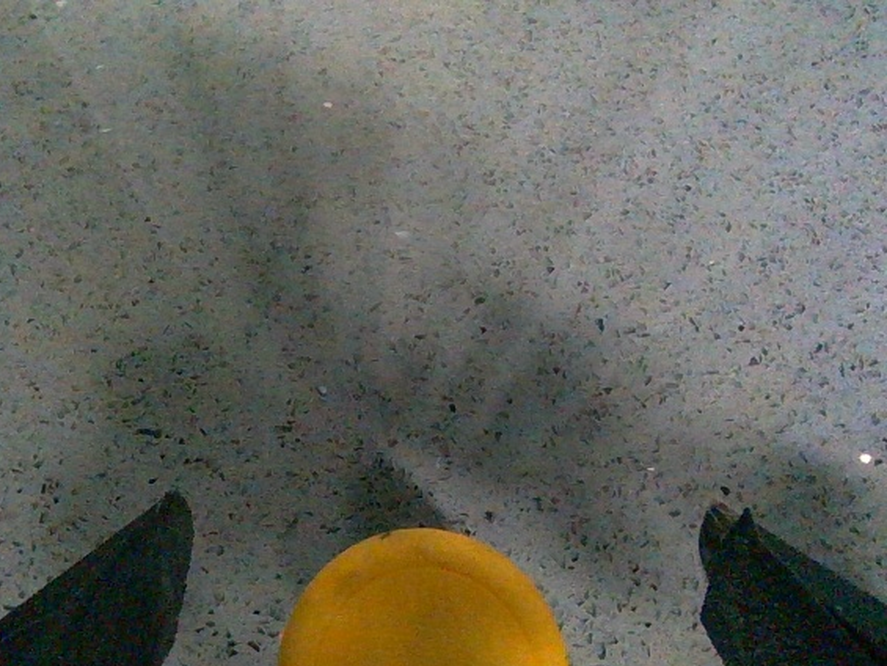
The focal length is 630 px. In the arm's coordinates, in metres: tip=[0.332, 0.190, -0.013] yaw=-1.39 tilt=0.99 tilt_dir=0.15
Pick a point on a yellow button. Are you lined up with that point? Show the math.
Yellow button: pixel (424, 646)
Where the gripper would land, going straight down: (407, 574)
Offset right in the picture ~ -0.004 m
Offset up in the picture ~ -0.020 m
Picture right, in the arm's axes = (cos(yaw), sin(yaw)) = (cos(-1.39), sin(-1.39)) = (0.180, -0.984)
Picture up, in the arm's axes = (-sin(yaw), cos(yaw)) = (0.984, 0.180)
Move = offset right * picture right + offset up * picture up = -0.004 * (0.180, -0.984) + (-0.020) * (0.984, 0.180) = (-0.020, 0.000) m
Target = tip + move = (0.332, 0.190) + (-0.020, 0.000) = (0.312, 0.190) m
Length of the move = sqrt((-0.020)**2 + 0.000**2) = 0.02000 m
Lined up (within 0.02 m)? 0.02000 >= 0.02, so no
